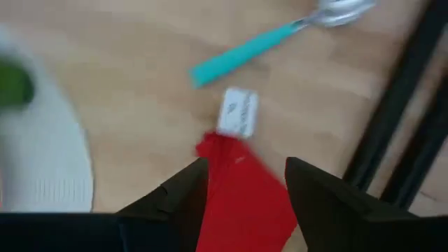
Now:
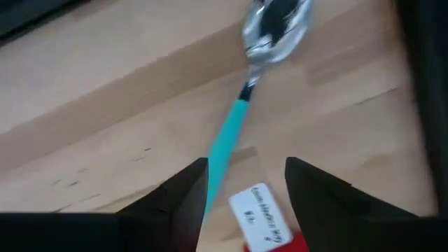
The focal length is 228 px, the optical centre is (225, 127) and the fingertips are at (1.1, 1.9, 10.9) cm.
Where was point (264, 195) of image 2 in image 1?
[252, 99]
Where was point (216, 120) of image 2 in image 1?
[263, 28]
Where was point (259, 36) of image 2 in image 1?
out of view
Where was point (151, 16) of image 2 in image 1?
out of view
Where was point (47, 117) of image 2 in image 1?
out of view
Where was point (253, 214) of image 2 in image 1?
[235, 107]
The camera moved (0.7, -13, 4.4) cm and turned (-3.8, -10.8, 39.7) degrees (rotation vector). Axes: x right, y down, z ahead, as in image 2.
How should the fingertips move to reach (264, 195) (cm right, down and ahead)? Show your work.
Match in image 1: (252, 99)
Lens distortion: small
Corrected for the turn = (252, 99) rotated by (3.8, 10.8, -39.7) degrees = (263, 58)
Parallax in y = 58 − 195 = -137 px
Pixels from centre = 58 − 127 = -69 px
Depth = (focal length × move down − pixels from centre × move ahead) ÷ parallax = (228 × (-13) − (-69) × 4.4) ÷ (-137) = (-2964 − (-303.6)) ÷ (-137) = -2660.4 ÷ (-137) = 19.4 cm
Right of the camera = (x − centre x) × depth ÷ focal length = (264 − 225) × 19.4 ÷ 228 = 3.3 cm
Down from the camera = (y − centre y) × depth ÷ focal length = (195 − 127) × 19.4 ÷ 228 = 5.8 cm
From the fingertips = (right, down, depth) − fingertips = (3.3, 5.8, 19.4) − (1.1, 1.9, 10.9) = (2.2, 3.9, 8.5) cm
Would closing now pinch that exact spot? no
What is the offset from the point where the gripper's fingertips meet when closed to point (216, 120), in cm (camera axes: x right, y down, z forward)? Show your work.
Match in image 1: (263, 28)
Lens distortion: small
Corrected for the turn = (263, 28) rotated by (3.8, 10.8, -39.7) degrees = (225, -8)
Parallax in y = -8 − 120 = -128 px
Pixels from centre = -8 − 127 = -135 px
Depth = (focal length × move down − pixels from centre × move ahead) ÷ parallax = (228 × (-13) − (-135) × 4.4) ÷ (-128) = (-2964 − (-594)) ÷ (-128) = -2370 ÷ (-128) = 18.5 cm
Right of the camera = (x − centre x) × depth ÷ focal length = (216 − 225) × 18.5 ÷ 228 = -0.7 cm
Down from the camera = (y − centre y) × depth ÷ focal length = (120 − 127) × 18.5 ÷ 228 = -0.6 cm
From the fingertips = (right, down, depth) − fingertips = (-0.7, -0.6, 18.5) − (1.1, 1.9, 10.9) = (-1.8, -2.5, 7.6) cm
Would closing now pinch that exact spot? no
